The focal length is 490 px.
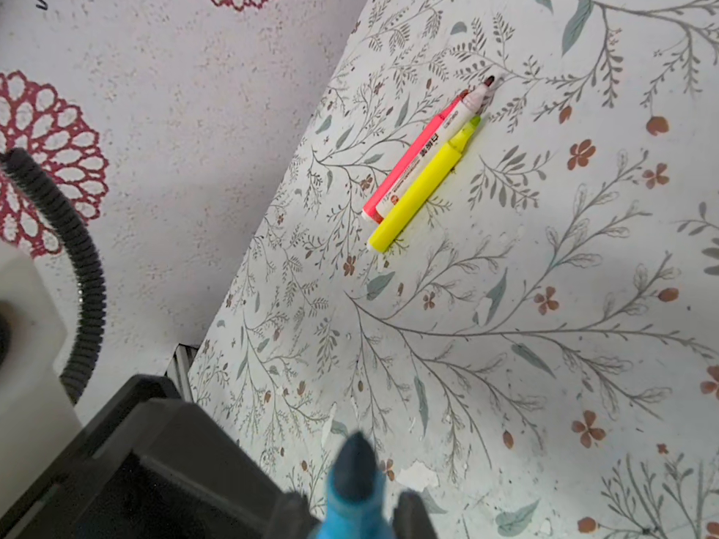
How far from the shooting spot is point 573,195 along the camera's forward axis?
267mm

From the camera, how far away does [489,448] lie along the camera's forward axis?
0.853ft

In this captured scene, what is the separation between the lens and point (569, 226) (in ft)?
0.863

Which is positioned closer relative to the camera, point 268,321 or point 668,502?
point 668,502

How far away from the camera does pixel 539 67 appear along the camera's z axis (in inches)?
12.46

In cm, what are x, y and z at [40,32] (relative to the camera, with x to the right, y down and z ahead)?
(-34.8, -24.3, 51.7)

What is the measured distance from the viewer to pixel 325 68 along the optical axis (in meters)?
0.665

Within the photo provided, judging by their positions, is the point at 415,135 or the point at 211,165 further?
the point at 211,165

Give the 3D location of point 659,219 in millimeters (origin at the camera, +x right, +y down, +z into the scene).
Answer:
(138, -22, 226)

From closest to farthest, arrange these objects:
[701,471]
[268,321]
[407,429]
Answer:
[701,471]
[407,429]
[268,321]

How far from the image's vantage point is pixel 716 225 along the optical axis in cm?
20.7

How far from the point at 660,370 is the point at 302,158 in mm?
447

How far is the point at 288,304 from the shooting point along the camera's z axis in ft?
1.601

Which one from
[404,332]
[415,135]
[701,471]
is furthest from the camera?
[415,135]

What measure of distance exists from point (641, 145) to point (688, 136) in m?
0.021

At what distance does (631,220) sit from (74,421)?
241 millimetres

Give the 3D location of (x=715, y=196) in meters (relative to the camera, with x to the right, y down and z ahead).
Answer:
(0.152, -0.030, 0.211)

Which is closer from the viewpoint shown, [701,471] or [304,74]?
[701,471]

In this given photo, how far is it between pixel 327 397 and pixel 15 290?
31.2 centimetres

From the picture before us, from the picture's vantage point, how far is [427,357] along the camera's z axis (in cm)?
31.6

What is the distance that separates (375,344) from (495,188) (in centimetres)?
13.3

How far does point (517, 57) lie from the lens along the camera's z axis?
1.102 ft
